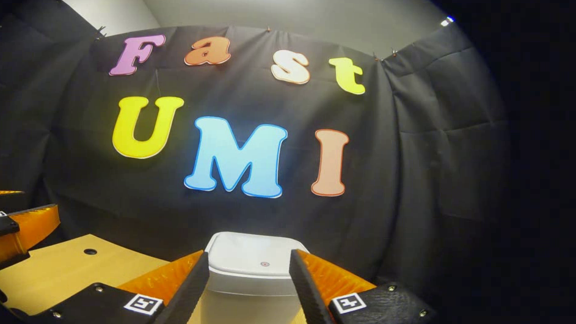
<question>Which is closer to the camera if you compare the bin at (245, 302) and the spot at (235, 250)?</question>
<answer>The bin at (245, 302).</answer>
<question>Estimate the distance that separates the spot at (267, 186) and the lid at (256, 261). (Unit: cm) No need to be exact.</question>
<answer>Approx. 42 centimeters.</answer>
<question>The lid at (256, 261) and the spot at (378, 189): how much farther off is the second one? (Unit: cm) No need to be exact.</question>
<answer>Approx. 54 centimeters.</answer>
